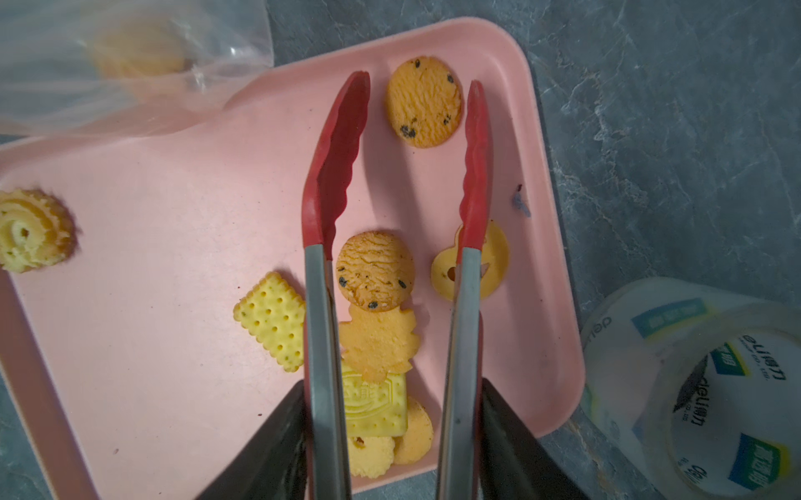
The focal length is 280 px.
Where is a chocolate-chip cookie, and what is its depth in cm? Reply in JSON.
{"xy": [424, 101], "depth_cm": 14.8}
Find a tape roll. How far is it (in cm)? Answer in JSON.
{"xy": [702, 390], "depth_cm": 17.8}
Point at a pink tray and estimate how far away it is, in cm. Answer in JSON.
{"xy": [172, 260], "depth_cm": 15.6}
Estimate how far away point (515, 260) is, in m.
0.164
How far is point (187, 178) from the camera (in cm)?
15.2
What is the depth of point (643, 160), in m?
0.165
